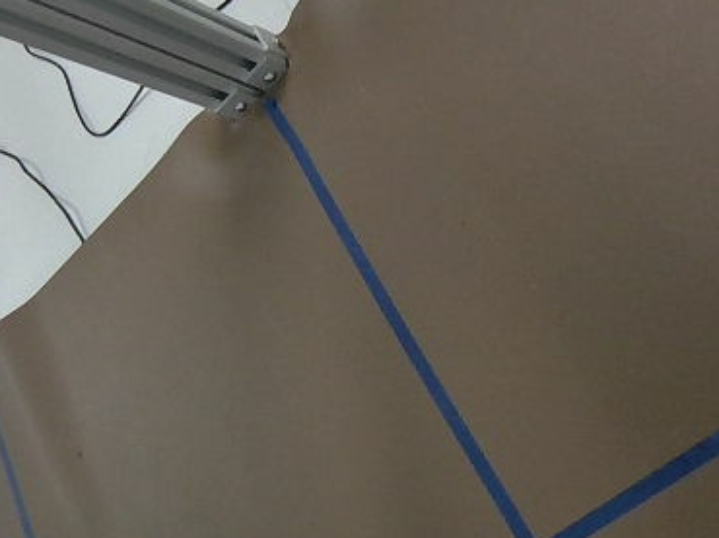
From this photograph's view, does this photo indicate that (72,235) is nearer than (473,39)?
No

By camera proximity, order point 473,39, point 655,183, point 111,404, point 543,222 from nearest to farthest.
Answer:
point 655,183, point 543,222, point 473,39, point 111,404

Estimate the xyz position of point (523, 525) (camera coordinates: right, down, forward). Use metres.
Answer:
(0.093, 0.144, 0.511)

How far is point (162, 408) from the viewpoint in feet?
2.259

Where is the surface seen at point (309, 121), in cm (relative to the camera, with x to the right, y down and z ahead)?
(-3.5, -10.5, 63.1)

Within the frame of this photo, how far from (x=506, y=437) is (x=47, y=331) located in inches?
17.24

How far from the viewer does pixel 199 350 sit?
0.671 metres

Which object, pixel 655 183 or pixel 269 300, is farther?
pixel 269 300

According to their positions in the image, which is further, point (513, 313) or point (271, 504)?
point (271, 504)

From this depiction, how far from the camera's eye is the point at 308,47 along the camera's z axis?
2.098 feet

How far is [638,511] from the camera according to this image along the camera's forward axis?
18.64 inches

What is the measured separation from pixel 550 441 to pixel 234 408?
0.793 ft

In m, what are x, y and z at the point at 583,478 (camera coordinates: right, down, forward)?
(0.123, 0.115, 0.493)

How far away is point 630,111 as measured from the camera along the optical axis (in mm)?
496

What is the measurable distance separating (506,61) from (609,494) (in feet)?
0.853

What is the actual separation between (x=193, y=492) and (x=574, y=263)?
0.331 m

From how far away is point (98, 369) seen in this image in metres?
0.736

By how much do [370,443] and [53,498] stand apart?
322 millimetres

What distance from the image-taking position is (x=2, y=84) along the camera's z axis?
3.467 ft

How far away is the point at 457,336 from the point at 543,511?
0.111 metres

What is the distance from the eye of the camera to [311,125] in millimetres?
630

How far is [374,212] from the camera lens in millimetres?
591

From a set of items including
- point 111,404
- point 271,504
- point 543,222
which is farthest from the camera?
point 111,404
